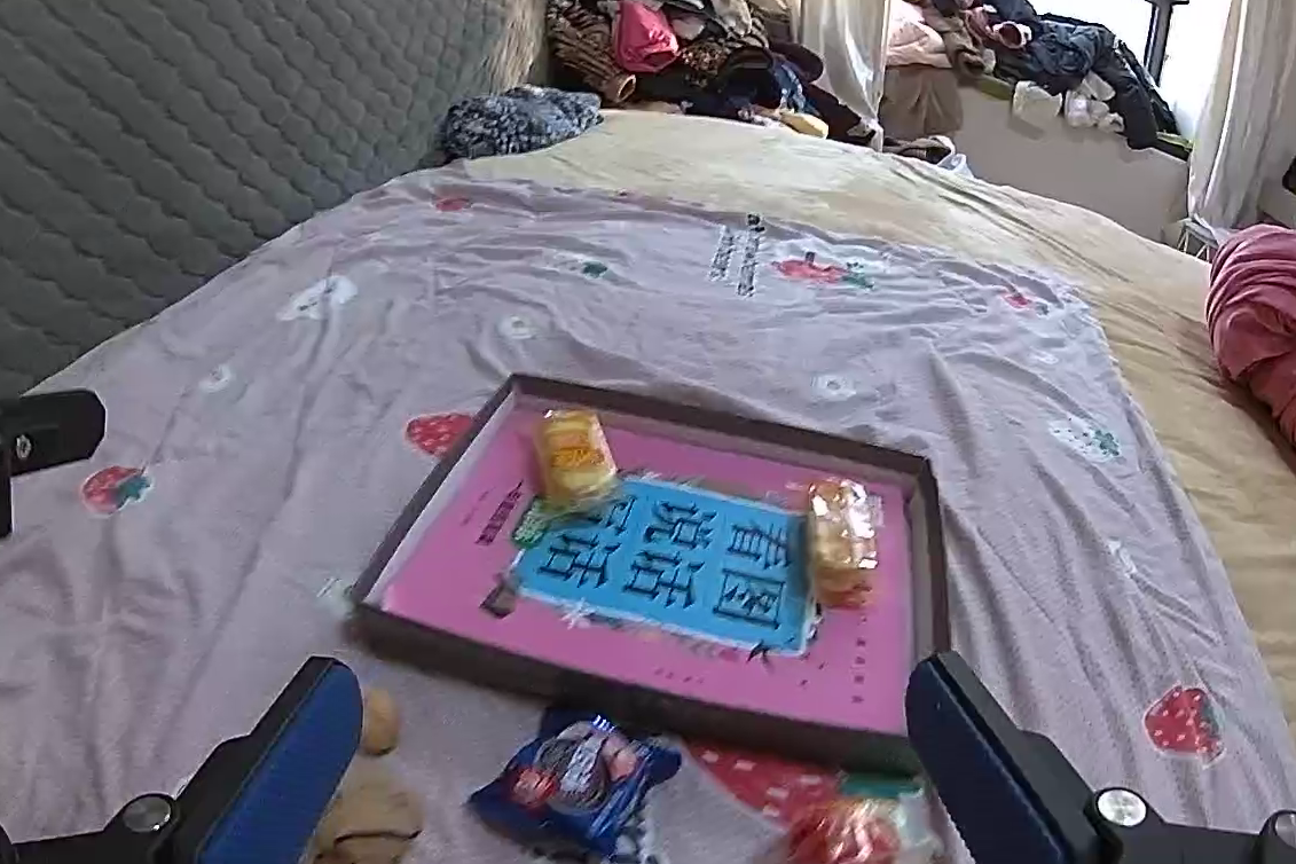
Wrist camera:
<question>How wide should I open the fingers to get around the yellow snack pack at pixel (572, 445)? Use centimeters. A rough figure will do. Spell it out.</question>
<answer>five centimetres</answer>
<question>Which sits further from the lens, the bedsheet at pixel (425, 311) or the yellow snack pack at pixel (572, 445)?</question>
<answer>the bedsheet</answer>
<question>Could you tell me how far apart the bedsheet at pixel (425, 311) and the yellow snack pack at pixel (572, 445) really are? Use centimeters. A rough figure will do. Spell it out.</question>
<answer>twenty-seven centimetres</answer>
